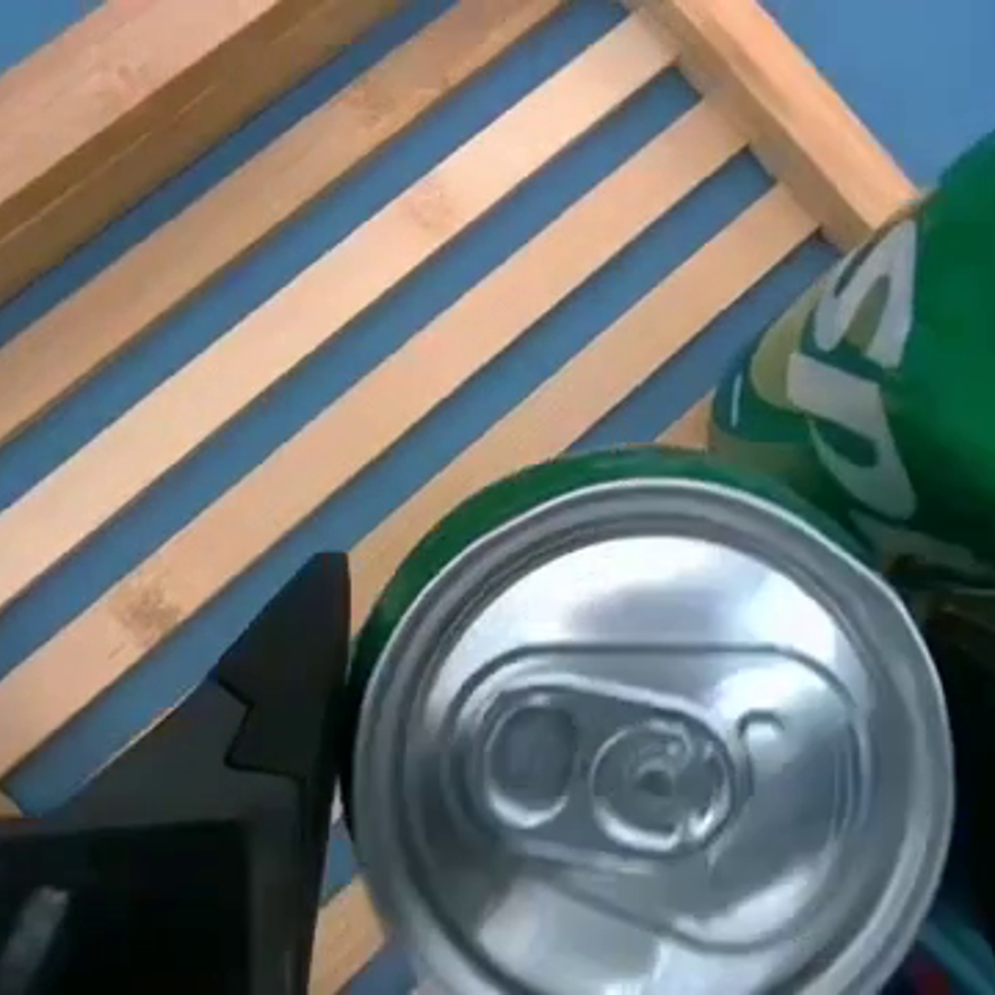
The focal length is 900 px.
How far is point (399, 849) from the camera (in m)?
0.077
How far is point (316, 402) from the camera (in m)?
0.198
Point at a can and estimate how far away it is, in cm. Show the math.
Position in the image: (650, 791)
Edges: (357, 721), (943, 721)
Size in pixels = 943 − 357 = 586 px
Real size ≈ 5.2 cm
Depth = focal length × real size ÷ size in pixels = 900 × 5.2 ÷ 586 = 8.0 cm
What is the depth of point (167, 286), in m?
0.195
